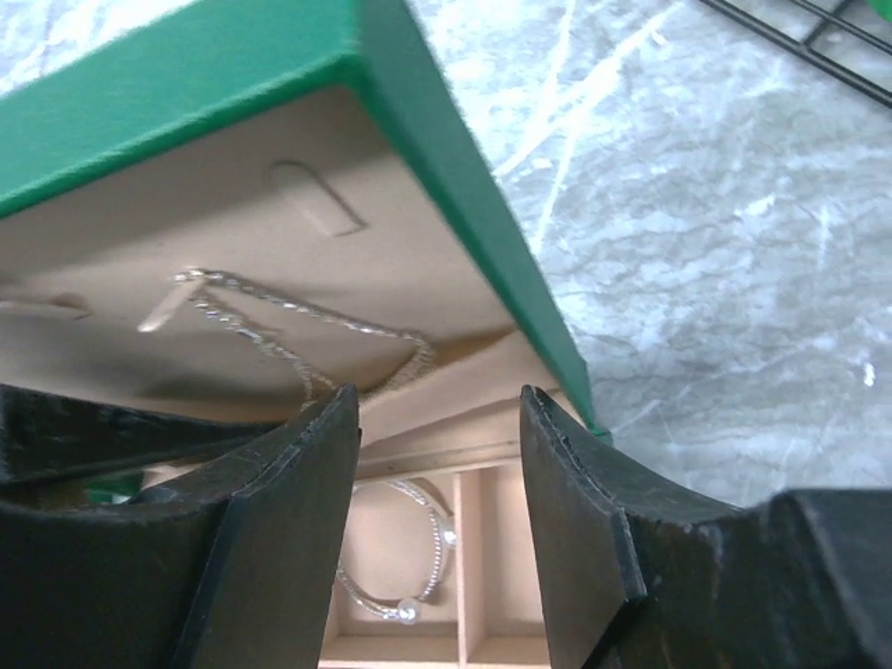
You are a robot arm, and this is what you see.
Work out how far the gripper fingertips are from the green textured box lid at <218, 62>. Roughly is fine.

10 centimeters

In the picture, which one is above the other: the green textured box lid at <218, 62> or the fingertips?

the green textured box lid at <218, 62>

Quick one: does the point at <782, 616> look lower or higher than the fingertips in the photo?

lower

